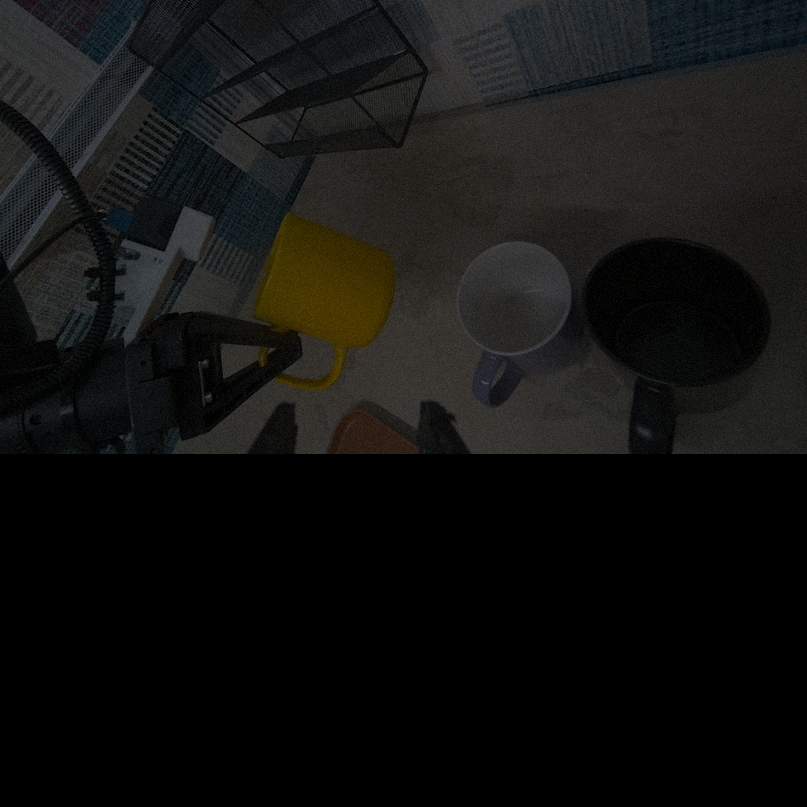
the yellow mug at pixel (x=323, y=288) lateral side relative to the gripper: left
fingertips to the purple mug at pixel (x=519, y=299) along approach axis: 21.5 cm
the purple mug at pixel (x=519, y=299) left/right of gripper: right
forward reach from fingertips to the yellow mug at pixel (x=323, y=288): 13.4 cm
